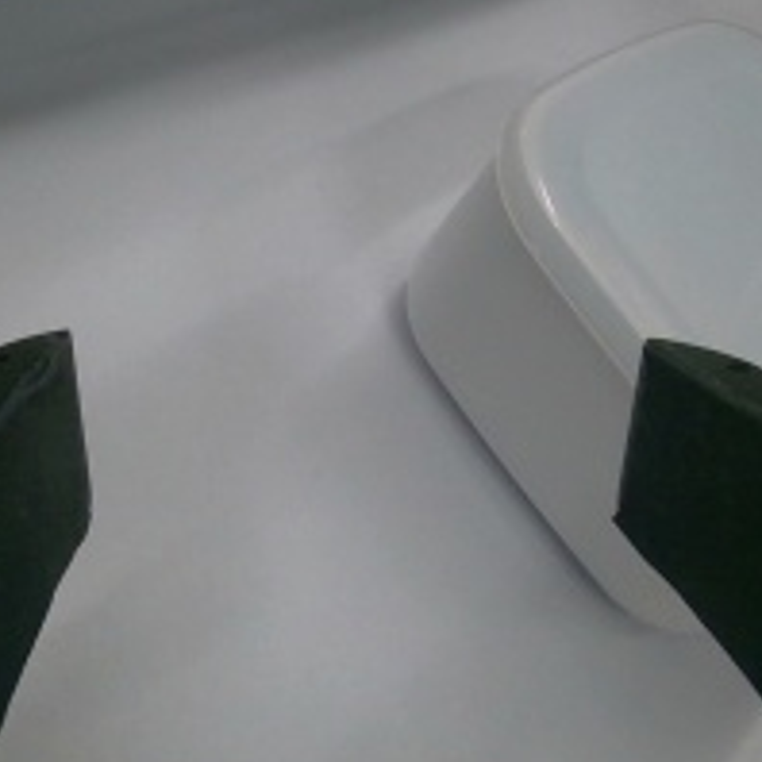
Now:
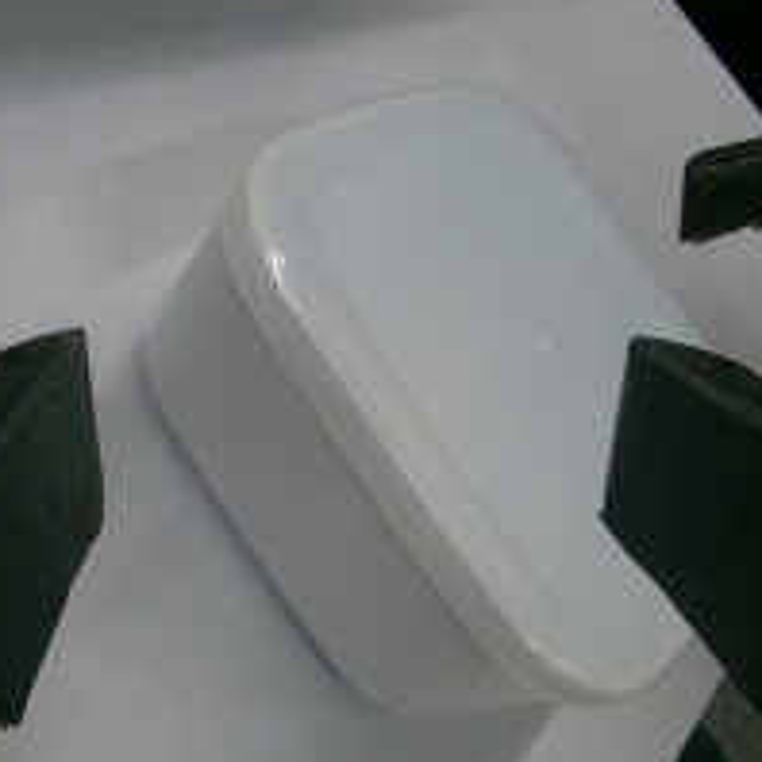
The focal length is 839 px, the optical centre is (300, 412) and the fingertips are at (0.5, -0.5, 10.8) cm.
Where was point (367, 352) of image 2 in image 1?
[640, 281]
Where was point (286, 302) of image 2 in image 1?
[560, 235]
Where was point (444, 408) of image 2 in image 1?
[717, 332]
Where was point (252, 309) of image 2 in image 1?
[525, 245]
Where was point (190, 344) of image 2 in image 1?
[455, 285]
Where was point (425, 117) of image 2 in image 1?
[672, 57]
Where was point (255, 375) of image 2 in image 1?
[528, 310]
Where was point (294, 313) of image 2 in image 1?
[567, 244]
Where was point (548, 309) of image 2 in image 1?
out of view
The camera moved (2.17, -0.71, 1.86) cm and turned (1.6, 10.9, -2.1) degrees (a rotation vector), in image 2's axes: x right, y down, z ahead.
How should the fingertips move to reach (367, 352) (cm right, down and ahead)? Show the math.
In image 1: (640, 281)
Lens distortion: small
With the camera's turn undone = (640, 281) rotated by (-1.6, -10.9, 2.1) degrees = (468, 321)
Parallax in x = 468 - 367 = 101 px
Pixels from centre = 468 - 300 = 168 px
Depth = (focal length · move right - pixels from centre · move ahead) / parallax = (839 · 2.17 - 168 · 1.86) / 101 = (1820.63 - 312.48) / 101 = 1508.15 / 101 = 14.9 cm
Right of the camera = (x - centre x) · depth / focal length = (367 - 300) · 14.9 / 839 = 1.2 cm
Down from the camera = (y - centre y) · depth / focal length = (352 - 412) · 14.9 / 839 = -1.1 cm
Offset = (right, down, depth) - fingertips = (1.2, -1.1, 14.9) - (0.5, -0.5, 10.8) = (0.7, -0.6, 4.1) cm
Between the fingers? no
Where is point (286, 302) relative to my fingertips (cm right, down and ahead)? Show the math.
In image 1: (560, 235)
Lens distortion: small
With the camera's turn undone = (560, 235) rotated by (-1.6, -10.9, 2.1) degrees = (398, 272)
Parallax in x = 398 - 286 = 112 px
Pixels from centre = 398 - 300 = 98 px
Depth = (focal length · move right - pixels from centre · move ahead) / parallax = (839 · 2.17 - 98 · 1.86) / 112 = (1820.63 - 182.28) / 112 = 1638.35 / 112 = 14.6 cm
Right of the camera = (x - centre x) · depth / focal length = (286 - 300) · 14.6 / 839 = -0.2 cm
Down from the camera = (y - centre y) · depth / focal length = (302 - 412) · 14.6 / 839 = -1.9 cm
Offset = (right, down, depth) - fingertips = (-0.2, -1.9, 14.6) - (0.5, -0.5, 10.8) = (-0.7, -1.4, 3.8) cm
Between the fingers? no
